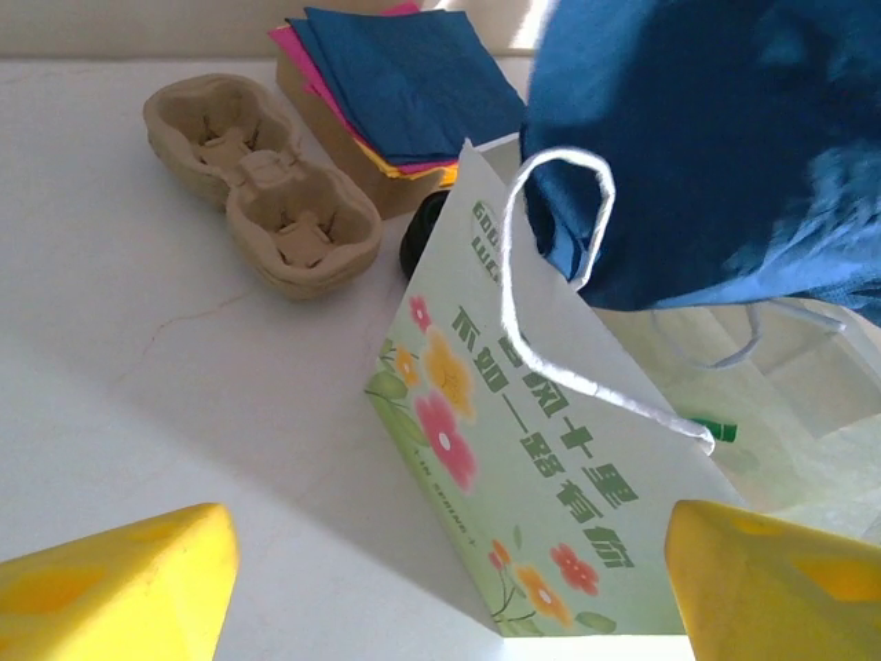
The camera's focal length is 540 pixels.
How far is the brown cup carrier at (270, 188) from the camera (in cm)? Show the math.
Real size ≈ 21.5 cm
Endpoints: (173, 84), (352, 277)
Size in pixels = sqrt((352 - 173)^2 + (277 - 84)^2) = 263 px
Depth = focal length * real size / size in pixels = 540 * 21.5 / 263 = 44.1 cm
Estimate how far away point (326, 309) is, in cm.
45.7
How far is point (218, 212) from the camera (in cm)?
46.9
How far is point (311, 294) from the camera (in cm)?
41.1
